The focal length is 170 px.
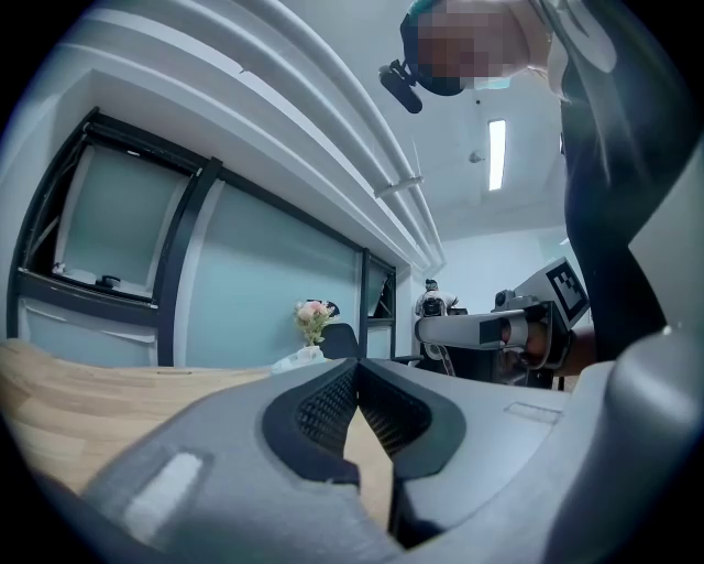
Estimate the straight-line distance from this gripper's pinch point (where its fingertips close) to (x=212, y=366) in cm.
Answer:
110.2

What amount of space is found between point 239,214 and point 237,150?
0.399 meters

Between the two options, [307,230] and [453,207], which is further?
[453,207]

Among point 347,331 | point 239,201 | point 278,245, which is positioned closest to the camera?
point 239,201

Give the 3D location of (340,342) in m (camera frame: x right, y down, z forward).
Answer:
(-0.101, 0.465, 1.184)

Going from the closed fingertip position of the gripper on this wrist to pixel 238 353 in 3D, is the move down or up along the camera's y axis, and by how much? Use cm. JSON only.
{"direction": "down", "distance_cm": 39.7}

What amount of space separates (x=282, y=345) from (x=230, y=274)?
60.0 cm

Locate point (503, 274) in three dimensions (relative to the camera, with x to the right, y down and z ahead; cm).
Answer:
(265.8, -8.4, 236.7)

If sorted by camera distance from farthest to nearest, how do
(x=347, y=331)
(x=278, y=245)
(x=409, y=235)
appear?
(x=409, y=235), (x=347, y=331), (x=278, y=245)

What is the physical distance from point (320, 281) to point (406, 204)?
3.667 ft

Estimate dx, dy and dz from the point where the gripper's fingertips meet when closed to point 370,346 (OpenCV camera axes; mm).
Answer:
(200, 812, 1937)

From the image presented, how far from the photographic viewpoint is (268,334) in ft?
3.379

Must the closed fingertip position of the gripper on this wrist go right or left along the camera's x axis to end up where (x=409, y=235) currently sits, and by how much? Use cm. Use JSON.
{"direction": "right", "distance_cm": 75.1}

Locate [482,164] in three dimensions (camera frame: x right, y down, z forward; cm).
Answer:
(197.7, -177.3, 186.4)

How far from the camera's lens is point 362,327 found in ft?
5.929

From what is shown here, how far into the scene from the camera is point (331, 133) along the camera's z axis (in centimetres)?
78.9

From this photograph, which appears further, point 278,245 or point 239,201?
point 278,245

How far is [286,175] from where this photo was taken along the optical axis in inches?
34.91

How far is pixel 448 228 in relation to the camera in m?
3.110

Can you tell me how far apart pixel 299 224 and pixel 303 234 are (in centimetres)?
8.9

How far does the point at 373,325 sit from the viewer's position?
7.089 ft

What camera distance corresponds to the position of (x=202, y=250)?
735 millimetres

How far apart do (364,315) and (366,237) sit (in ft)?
2.821

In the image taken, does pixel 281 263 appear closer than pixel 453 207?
Yes

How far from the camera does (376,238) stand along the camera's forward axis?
1.717 meters

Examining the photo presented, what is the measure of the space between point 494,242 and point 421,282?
1.620 metres

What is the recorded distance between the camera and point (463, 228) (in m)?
2.923
